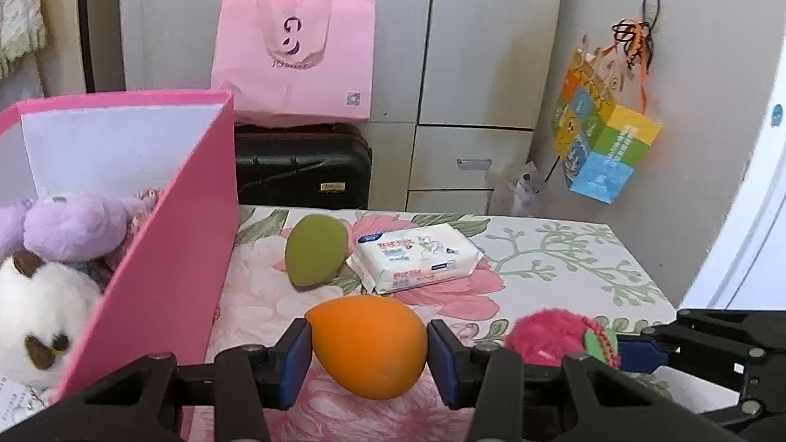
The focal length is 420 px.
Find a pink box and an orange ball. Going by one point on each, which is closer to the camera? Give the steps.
Pink box: at (120, 146), depth ~ 28.4 cm
Orange ball: at (367, 339), depth ~ 14.3 cm
Compare the depths: 14.3 < 28.4
Answer: orange ball
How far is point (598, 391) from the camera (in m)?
0.081
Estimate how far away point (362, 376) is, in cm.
14.0
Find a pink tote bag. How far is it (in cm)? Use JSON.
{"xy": [292, 59], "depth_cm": 76.0}
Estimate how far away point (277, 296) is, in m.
0.270
